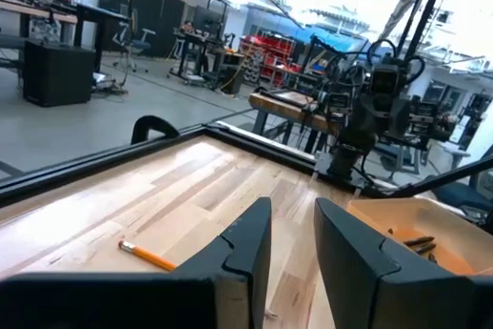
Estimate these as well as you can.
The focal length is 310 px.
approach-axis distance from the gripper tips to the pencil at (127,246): 0.194 meters
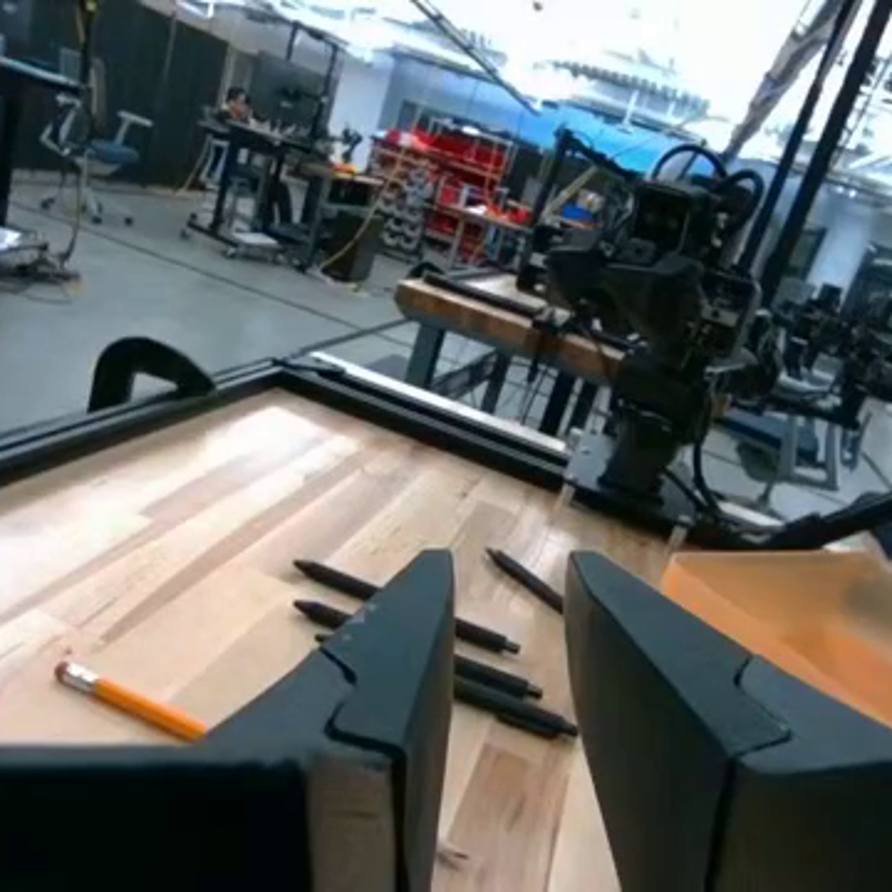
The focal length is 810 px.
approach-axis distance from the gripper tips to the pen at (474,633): 0.314 meters
